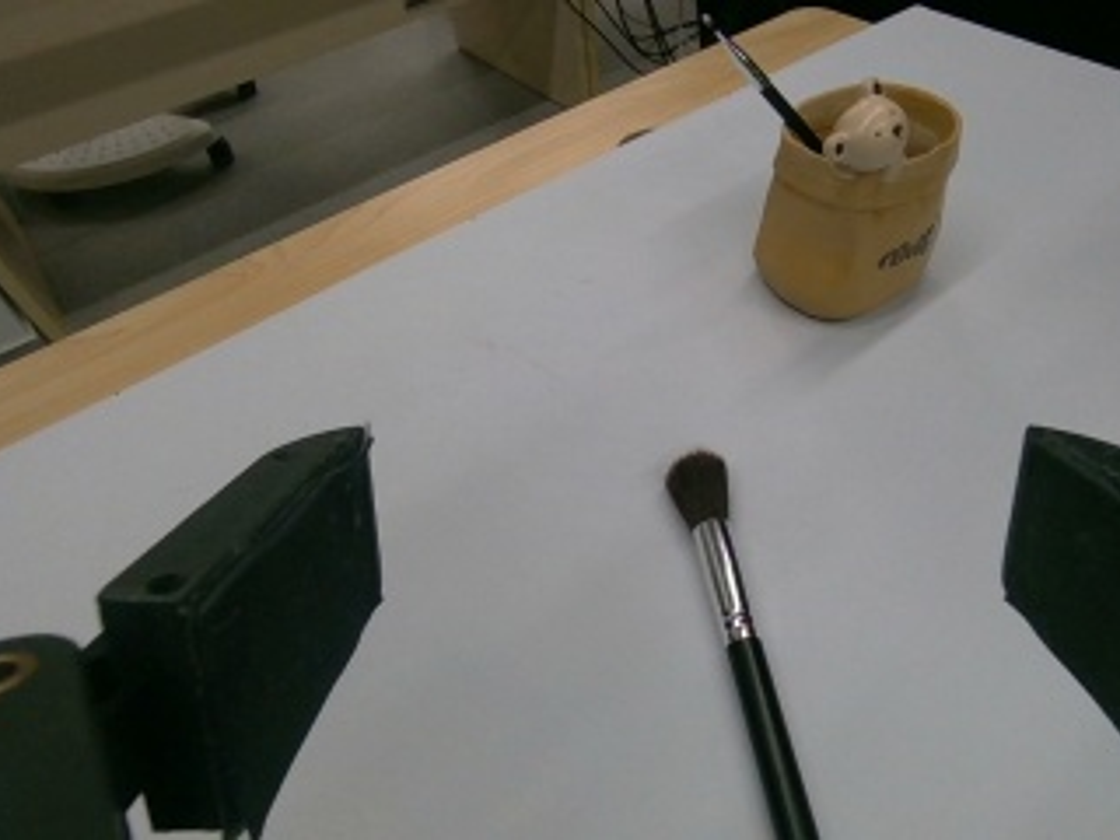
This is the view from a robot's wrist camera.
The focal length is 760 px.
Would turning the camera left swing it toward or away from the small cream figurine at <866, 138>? away from
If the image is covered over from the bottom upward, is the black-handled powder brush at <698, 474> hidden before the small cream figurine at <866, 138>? yes
